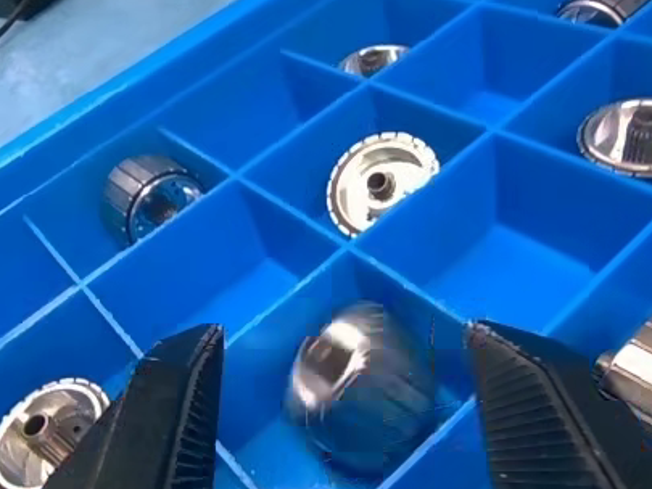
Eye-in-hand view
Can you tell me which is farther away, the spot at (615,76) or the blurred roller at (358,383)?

The spot at (615,76).

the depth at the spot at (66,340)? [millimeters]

170mm.

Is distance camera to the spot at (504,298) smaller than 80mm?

No.

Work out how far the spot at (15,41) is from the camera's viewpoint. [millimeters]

416mm.

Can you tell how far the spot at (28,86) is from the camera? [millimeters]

371mm.

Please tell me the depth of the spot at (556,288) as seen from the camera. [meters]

0.184m.

